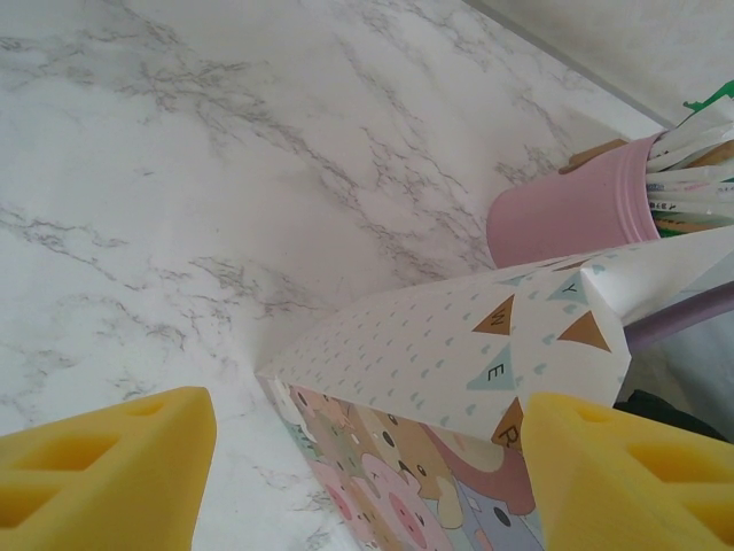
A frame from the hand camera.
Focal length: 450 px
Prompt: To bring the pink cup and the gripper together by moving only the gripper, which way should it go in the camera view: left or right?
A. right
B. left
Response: A. right

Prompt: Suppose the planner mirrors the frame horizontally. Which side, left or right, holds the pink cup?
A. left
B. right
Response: A. left

